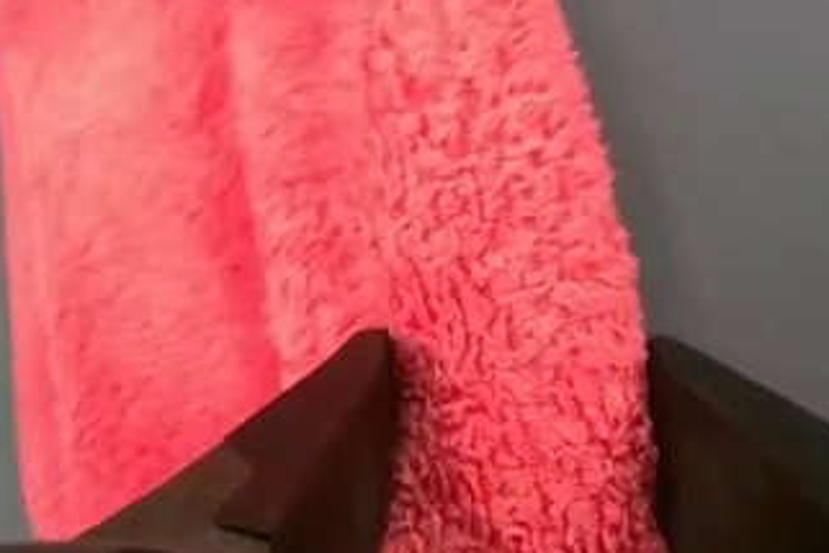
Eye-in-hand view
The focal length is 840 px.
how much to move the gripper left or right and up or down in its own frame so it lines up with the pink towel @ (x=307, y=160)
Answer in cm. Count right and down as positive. (-2.8, -2.5)
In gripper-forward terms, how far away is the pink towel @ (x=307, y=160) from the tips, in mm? 16
